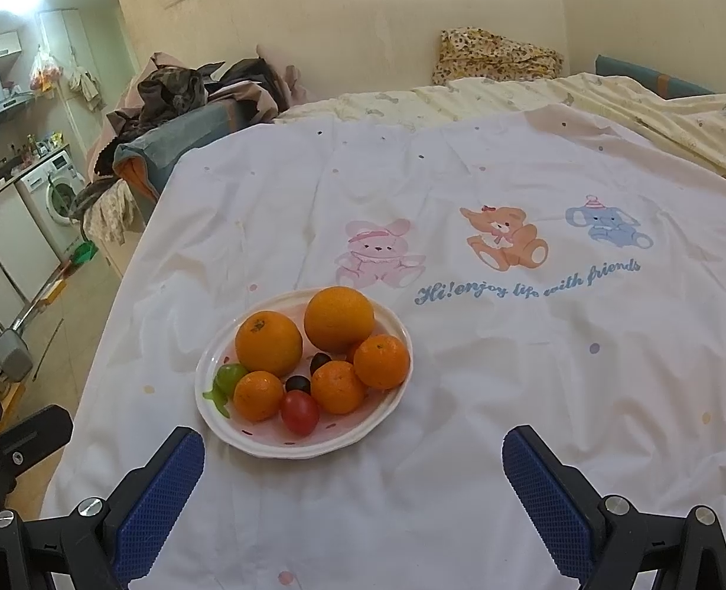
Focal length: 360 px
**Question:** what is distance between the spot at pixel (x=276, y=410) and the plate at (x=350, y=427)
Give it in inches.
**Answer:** 2.5 in.

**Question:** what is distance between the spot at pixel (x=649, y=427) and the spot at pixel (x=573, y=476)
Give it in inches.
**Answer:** 8.7 in.

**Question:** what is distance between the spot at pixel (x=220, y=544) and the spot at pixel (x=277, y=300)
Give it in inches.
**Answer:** 9.8 in.

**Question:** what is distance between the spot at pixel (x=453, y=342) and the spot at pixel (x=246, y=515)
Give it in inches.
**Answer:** 8.8 in.

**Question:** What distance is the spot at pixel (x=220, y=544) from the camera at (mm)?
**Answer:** 201 mm.

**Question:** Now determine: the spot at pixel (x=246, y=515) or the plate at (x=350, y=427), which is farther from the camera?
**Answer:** The plate at (x=350, y=427).

